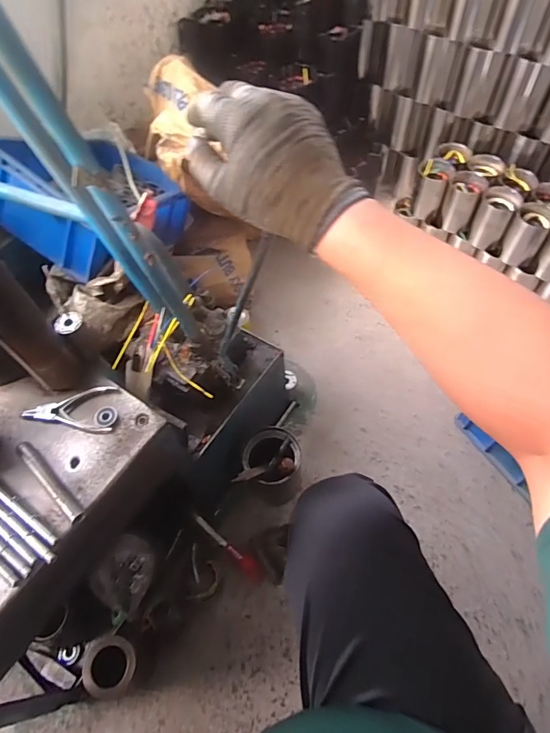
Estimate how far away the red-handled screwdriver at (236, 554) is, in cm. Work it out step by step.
Opposite edges: (194, 513), (261, 580)
Actual span across the view: about 19.9 cm
Span in the image = sqrt((261 - 194)^2 + (580 - 513)^2) = 95 px
Focal length: about 430 px
Distance = focal length * actual span / span in the image = 430 * 19.9 / 95 = 90.1 cm
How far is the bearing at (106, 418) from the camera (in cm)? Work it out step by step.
Opposite edges: (94, 417), (118, 417)
Actual span across the view: about 3.4 cm
Span in the image = 118 - 94 = 24 px
Distance = focal length * actual span / span in the image = 430 * 3.4 / 24 = 60.9 cm
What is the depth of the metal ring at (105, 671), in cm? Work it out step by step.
Opposite edges: (108, 634), (108, 700)
Actual span across the view: about 11.1 cm
Span in the image = 700 - 634 = 66 px
Distance = focal length * actual span / span in the image = 430 * 11.1 / 66 = 72.3 cm
